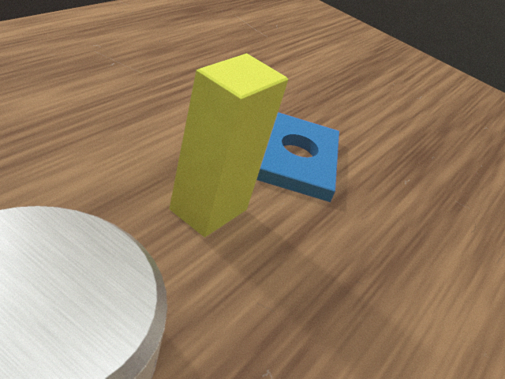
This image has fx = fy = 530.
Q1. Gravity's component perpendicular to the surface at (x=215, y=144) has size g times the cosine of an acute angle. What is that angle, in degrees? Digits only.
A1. 90

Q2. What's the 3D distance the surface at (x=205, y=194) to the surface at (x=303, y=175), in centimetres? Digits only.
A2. 7.6

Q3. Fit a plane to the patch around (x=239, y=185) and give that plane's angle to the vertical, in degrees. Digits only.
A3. 0

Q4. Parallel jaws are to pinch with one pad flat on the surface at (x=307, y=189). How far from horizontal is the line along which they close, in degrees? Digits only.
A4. 0

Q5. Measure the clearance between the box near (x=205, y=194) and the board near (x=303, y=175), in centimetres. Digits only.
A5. 2.3

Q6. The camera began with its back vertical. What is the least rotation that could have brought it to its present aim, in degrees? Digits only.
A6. 38

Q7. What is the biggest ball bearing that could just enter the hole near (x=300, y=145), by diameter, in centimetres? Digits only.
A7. 2.3

